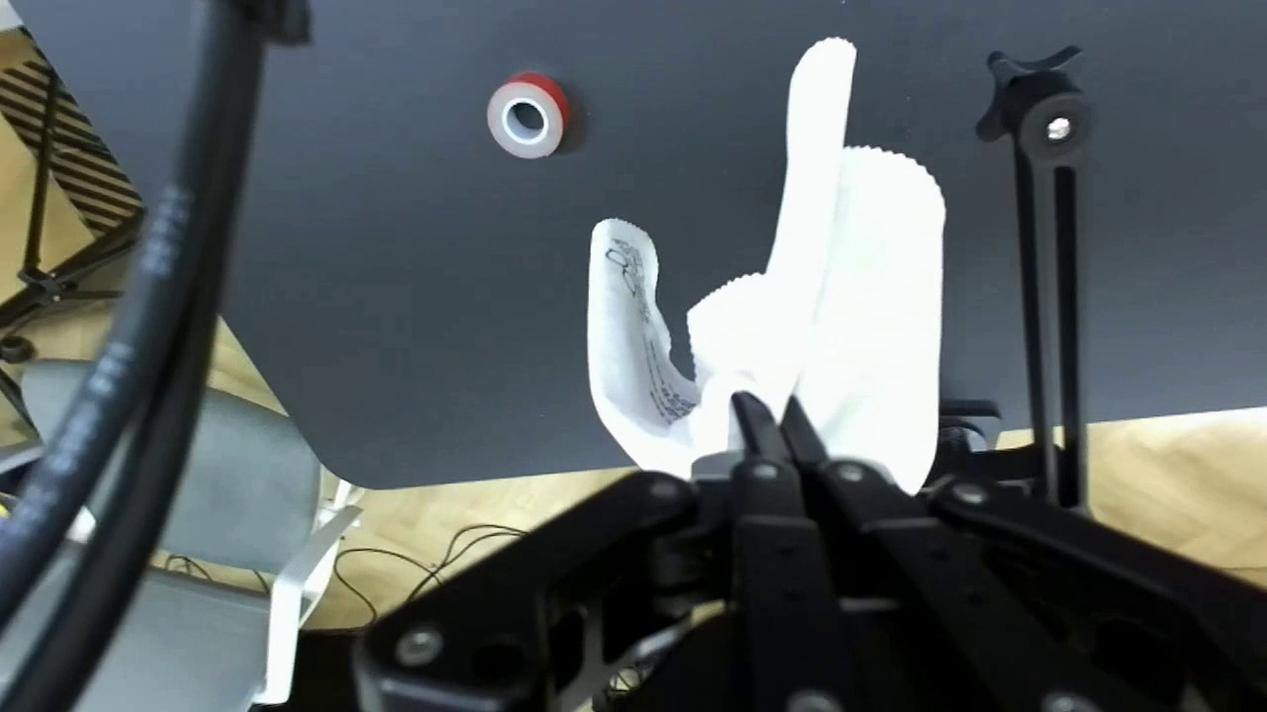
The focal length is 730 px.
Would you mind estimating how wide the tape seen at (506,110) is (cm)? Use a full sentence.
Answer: From the image, the width of the tape seen at (506,110) is estimated at 5.7 cm.
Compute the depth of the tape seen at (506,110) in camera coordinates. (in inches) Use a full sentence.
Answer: From where the picture was taken, the tape seen at (506,110) is about 19.3 in away.
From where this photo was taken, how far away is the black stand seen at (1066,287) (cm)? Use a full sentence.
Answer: Seen from the camera, the black stand seen at (1066,287) lies at a depth of 31.3 cm.
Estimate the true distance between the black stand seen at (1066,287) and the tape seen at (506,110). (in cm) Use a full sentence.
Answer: The segment joining the black stand seen at (1066,287) and the tape seen at (506,110) has a length of 35.4 cm.
